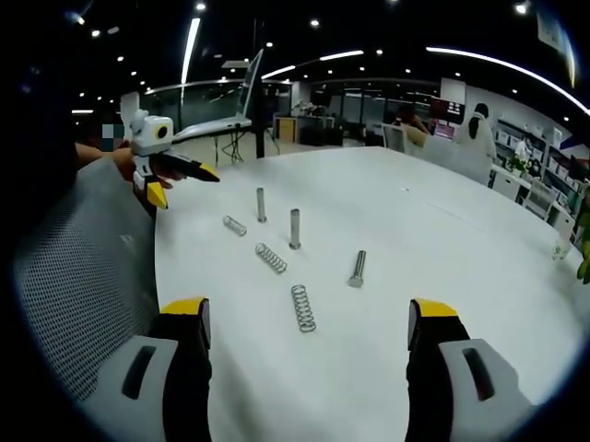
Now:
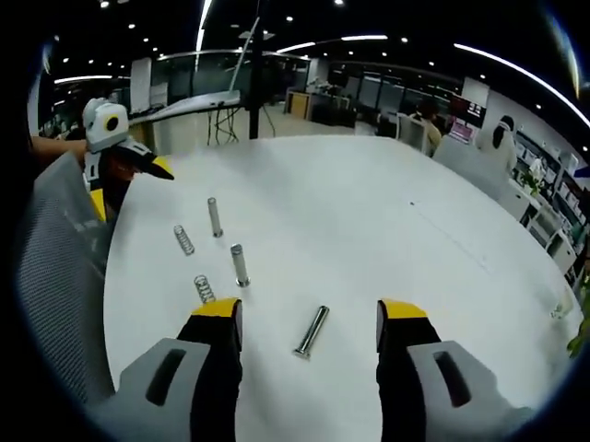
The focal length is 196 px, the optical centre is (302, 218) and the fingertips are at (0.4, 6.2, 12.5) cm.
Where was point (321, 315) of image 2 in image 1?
[362, 256]
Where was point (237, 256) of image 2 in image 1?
[296, 217]
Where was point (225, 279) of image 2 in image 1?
[280, 246]
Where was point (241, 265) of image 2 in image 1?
[298, 226]
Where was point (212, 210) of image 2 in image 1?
[260, 198]
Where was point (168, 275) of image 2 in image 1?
[227, 252]
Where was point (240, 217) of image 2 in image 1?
[276, 209]
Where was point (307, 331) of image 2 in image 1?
[355, 267]
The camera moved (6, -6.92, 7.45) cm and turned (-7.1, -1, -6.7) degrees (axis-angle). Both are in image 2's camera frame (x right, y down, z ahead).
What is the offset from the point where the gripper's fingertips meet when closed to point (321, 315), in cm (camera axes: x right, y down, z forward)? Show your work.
Match in image 1: (362, 256)
Lens distortion: too large to triangulate
Depth by eye ≈ 18.1 cm
Right of the camera ≈ 2.0 cm
Down from the camera ≈ 9.8 cm
From the fingertips = (right, down, depth) − fingertips = (2.0, 9.8, 18.1) − (0.4, 6.2, 12.5) = (1.6, 3.6, 5.6) cm
Between the fingers? no
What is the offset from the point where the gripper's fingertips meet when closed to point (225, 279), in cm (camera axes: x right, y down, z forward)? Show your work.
Match in image 1: (280, 246)
Lens distortion: too large to triangulate
Depth by eye ≈ 20.9 cm
Right of the camera ≈ -9.0 cm
Down from the camera ≈ 7.1 cm
From the fingertips = (right, down, depth) − fingertips = (-9.0, 7.1, 20.9) − (0.4, 6.2, 12.5) = (-9.4, 0.9, 8.4) cm
Between the fingers? no
